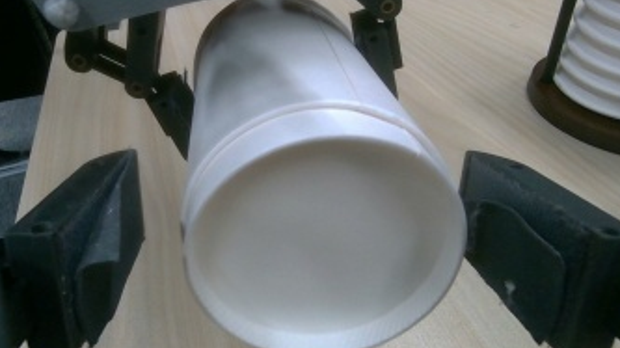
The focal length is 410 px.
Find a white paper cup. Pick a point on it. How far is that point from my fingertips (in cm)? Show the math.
Where the fingertips would meet: pixel (292, 167), depth ≈ 11.2 cm
White paper cup: pixel (324, 220), depth ≈ 8.1 cm
Ahead = object depth - fingertip depth = 8.1 - 11.2 = -3.1 cm
Right of the fingertips ≈ 0.4 cm
Down from the fingertips ≈ 0.9 cm
Straight-line distance = sqrt(ahead^2 + right^2 + down^2) = sqrt((-3.1)^2 + 0.4^2 + 0.9^2) = 3.3 cm
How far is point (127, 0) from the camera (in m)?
0.070
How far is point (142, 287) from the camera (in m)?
0.177
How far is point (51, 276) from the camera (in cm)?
6.2
